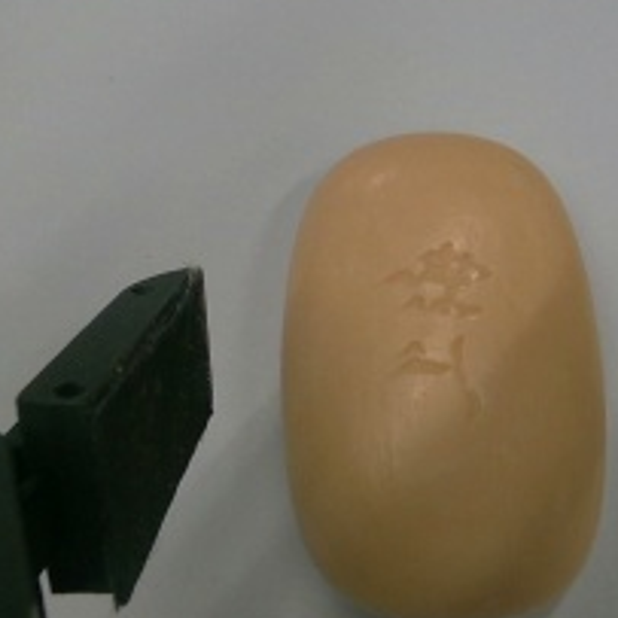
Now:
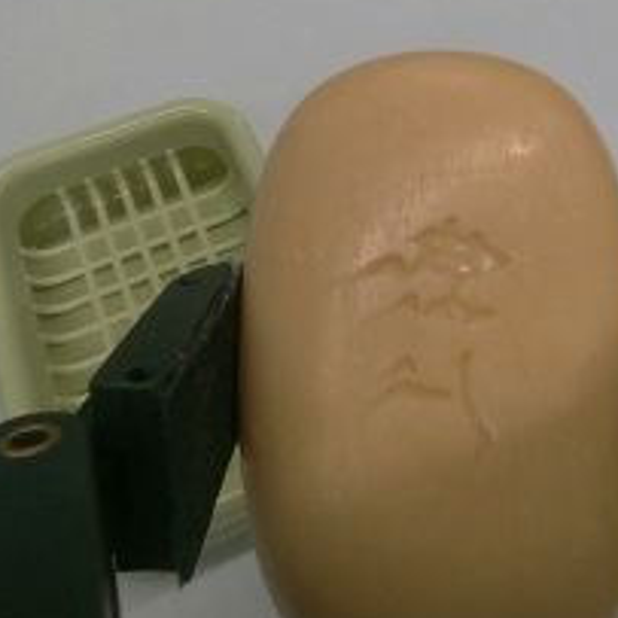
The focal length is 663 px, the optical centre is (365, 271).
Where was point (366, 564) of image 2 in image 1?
moved
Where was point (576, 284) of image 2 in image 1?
moved
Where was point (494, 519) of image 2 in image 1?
moved
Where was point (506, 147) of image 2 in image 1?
moved
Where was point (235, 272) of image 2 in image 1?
on the gripper
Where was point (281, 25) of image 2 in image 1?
out of view
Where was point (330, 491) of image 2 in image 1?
moved
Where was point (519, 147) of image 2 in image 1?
moved
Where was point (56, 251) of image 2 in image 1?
out of view
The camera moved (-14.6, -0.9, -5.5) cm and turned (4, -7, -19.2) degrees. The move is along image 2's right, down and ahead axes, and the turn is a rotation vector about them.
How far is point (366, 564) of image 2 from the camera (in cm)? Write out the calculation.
Match in image 1: it moved, so can't triangulate
Depth by eye ≈ 7.4 cm
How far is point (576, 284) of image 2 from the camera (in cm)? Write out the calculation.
Match in image 1: it moved, so can't triangulate
Depth by eye ≈ 8.1 cm
